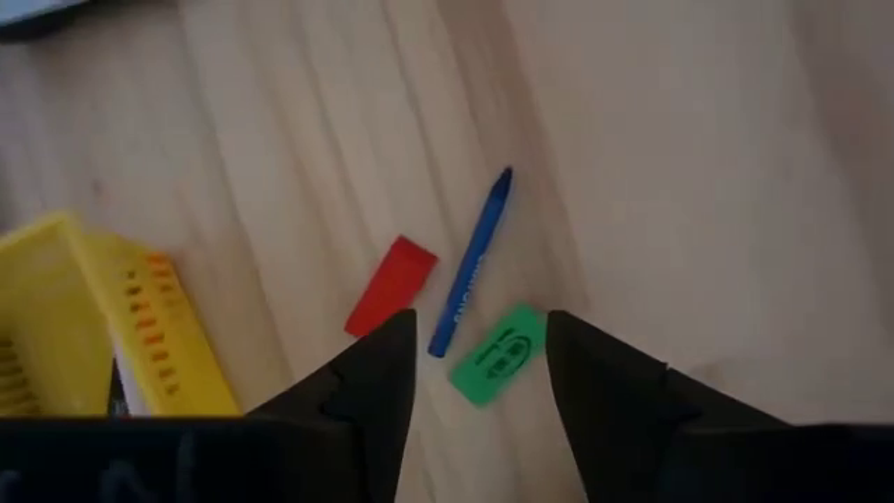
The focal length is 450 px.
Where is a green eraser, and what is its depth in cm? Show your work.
Pixel: (497, 355)
Edges: (463, 395), (543, 311)
Size in pixels = sqrt((543 - 463)^2 + (395 - 311)^2) = 116 px
Real size ≈ 5.2 cm
Distance from the camera = focal length * real size / size in pixels = 450 * 5.2 / 116 = 20.2 cm
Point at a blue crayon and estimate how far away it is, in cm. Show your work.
Pixel: (470, 263)
Edges: (434, 355), (509, 166)
Size in pixels = sqrt((509 - 434)^2 + (355 - 166)^2) = 203 px
Real size ≈ 9.0 cm
Distance from the camera = focal length * real size / size in pixels = 450 * 9.0 / 203 = 20.0 cm
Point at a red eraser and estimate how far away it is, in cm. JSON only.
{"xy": [391, 285], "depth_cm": 20.2}
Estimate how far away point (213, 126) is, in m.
0.21
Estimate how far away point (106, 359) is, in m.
0.21
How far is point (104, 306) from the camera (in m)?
0.16
